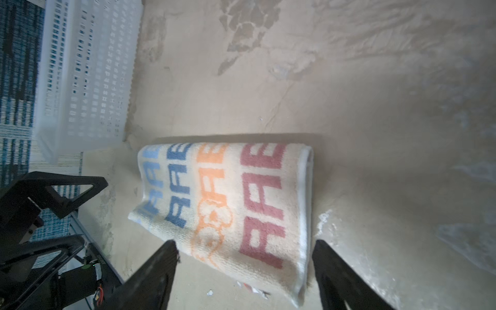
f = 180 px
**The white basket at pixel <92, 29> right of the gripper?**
no

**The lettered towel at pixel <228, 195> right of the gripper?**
no

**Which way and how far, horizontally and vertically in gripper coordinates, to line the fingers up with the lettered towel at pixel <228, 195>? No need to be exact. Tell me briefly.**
You'd move 0.02 meters left and 0.03 meters down.

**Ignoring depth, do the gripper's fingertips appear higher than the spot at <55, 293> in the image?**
Yes.

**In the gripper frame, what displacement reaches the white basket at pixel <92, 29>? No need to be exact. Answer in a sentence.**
The gripper should go 0.24 meters left, 0.13 meters up and 0.27 meters forward.

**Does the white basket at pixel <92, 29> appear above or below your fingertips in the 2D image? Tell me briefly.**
In the 2D image, the white basket at pixel <92, 29> is above the fingertips.

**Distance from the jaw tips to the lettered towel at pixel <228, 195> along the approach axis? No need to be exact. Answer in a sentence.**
Measured along the approach axis, the fingertips are short of the lettered towel at pixel <228, 195> by 0.08 meters.

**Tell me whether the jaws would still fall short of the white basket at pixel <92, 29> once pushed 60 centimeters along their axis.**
no

